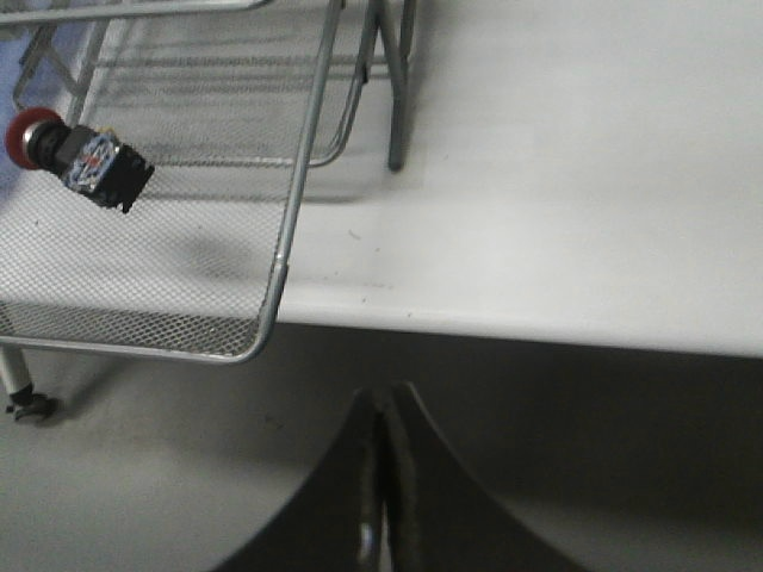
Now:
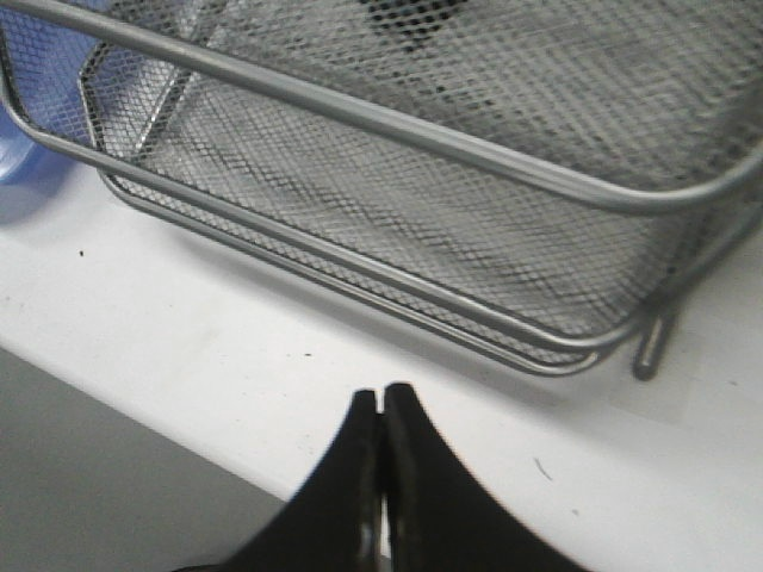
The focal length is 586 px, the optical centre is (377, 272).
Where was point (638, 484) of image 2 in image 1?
[406, 223]
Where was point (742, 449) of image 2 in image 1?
[457, 187]
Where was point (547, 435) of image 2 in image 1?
[353, 218]
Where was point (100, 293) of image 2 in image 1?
[60, 240]
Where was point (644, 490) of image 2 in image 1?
[410, 225]
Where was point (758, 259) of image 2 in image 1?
[447, 91]
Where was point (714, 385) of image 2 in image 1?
[436, 161]
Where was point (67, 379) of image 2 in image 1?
[50, 294]
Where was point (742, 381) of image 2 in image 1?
[450, 154]
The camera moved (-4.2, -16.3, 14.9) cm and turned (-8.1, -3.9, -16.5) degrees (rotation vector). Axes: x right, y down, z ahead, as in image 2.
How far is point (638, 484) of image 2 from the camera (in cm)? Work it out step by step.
In image 1: (406, 223)
Lens distortion: small
With the camera's turn undone = (406, 223) rotated by (8.1, 3.9, 16.5) degrees = (472, 155)
Shift in y = 155 - 484 = -329 px
Pixels from centre = 155 - 272 = -117 px
Depth = (focal length · move down - pixels from centre · move ahead) / shift = (586 · (-16.3) - (-117) · 14.9) / (-329) = (-9551.8 - (-1743.3)) / (-329) = -7808.5 / (-329) = 23.7 cm
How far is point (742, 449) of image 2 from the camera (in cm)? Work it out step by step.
In image 1: (457, 187)
Lens distortion: small
With the camera's turn undone = (457, 187) rotated by (8.1, 3.9, 16.5) degrees = (534, 133)
Shift in y = 133 - 449 = -316 px
Pixels from centre = 133 - 272 = -139 px
Depth = (focal length · move down - pixels from centre · move ahead) / shift = (586 · (-16.3) - (-139) · 14.9) / (-316) = (-9551.8 - (-2071.1)) / (-316) = -7480.7 / (-316) = 23.7 cm
